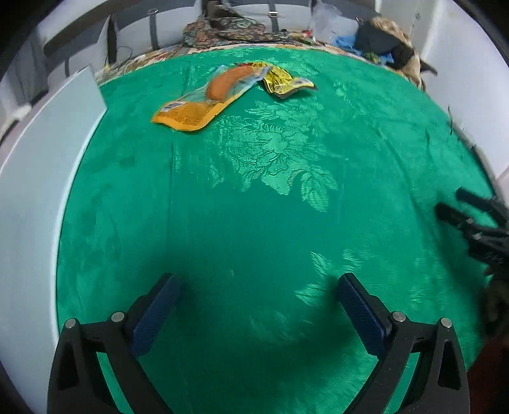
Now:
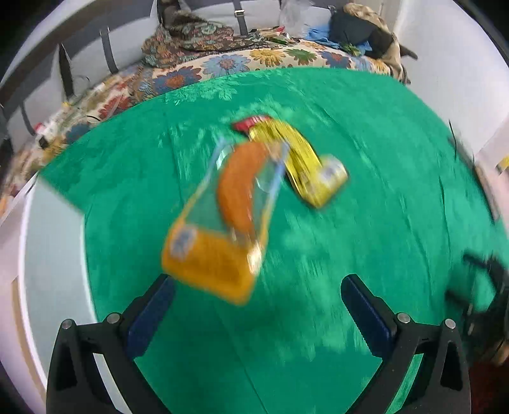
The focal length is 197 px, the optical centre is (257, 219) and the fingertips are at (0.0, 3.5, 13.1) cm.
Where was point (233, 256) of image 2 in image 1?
[205, 107]
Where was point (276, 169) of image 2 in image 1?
[255, 78]
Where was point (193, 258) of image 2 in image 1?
[174, 111]
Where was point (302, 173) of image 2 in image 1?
[275, 81]
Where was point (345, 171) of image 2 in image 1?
[312, 84]
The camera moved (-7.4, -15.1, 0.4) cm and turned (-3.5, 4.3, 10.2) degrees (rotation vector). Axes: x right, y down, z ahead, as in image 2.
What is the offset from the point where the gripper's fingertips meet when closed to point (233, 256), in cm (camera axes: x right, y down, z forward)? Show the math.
In image 1: (205, 107)
Lens distortion: too large to triangulate
Depth ≈ 16.8 cm
Right of the camera = (x − centre x) × depth ÷ focal length = (233 − 257) × 16.8 ÷ 197 = -2.0 cm
Down from the camera = (y − centre y) × depth ÷ focal length = (256 − 219) × 16.8 ÷ 197 = 3.2 cm
From the fingertips = (right, down, depth) − fingertips = (-2.0, 3.2, 16.8) − (0.0, 3.5, 13.1) = (-2.0, -0.3, 3.7) cm
Between the fingers? no
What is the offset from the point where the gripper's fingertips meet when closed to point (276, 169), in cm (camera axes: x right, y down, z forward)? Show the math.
In image 1: (255, 78)
Lens distortion: too large to triangulate
Depth ≈ 20.0 cm
Right of the camera ≈ 2.1 cm
Down from the camera ≈ -5.2 cm
From the fingertips = (right, down, depth) − fingertips = (2.1, -5.2, 20.0) − (0.0, 3.5, 13.1) = (2.1, -8.7, 6.9) cm
Between the fingers? no
